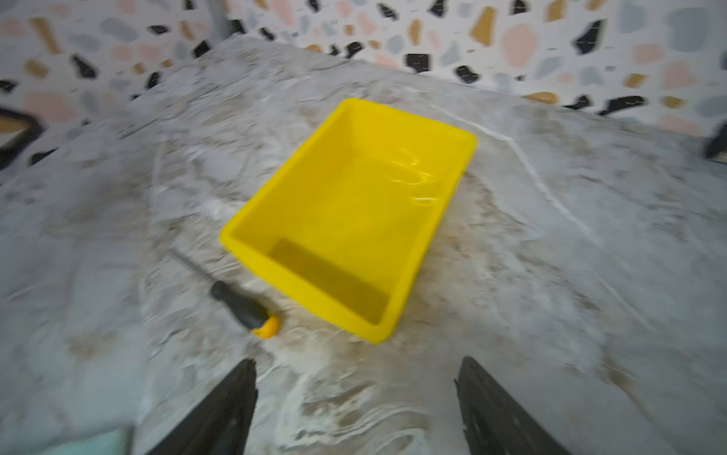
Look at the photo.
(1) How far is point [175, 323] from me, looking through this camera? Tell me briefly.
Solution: Roughly 27.3 centimetres from the viewpoint.
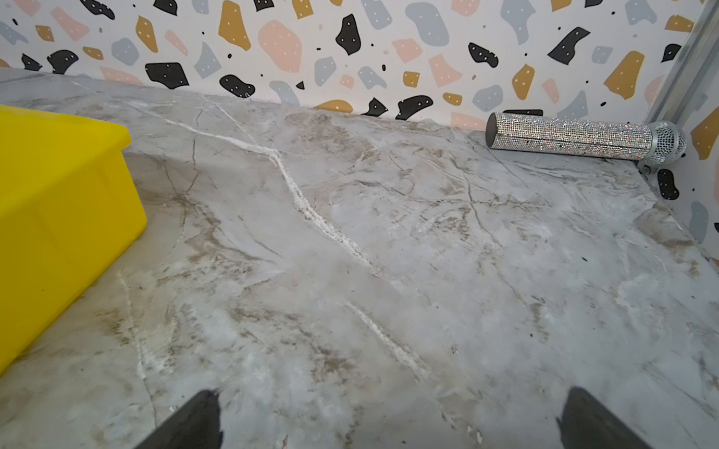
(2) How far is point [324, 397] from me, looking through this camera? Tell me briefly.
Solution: Roughly 19.6 centimetres from the viewpoint.
